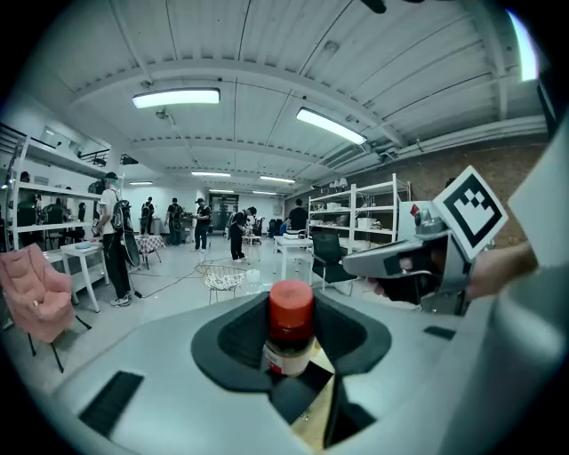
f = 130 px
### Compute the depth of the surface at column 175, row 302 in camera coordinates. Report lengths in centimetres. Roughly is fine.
141 centimetres

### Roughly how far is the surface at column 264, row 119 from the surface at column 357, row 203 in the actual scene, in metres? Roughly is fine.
3.00 metres

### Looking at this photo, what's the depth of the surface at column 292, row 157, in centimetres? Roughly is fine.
326 centimetres

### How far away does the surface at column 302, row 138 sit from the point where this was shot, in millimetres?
2634 millimetres

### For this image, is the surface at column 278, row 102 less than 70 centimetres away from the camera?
no

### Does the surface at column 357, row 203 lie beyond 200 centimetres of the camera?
yes

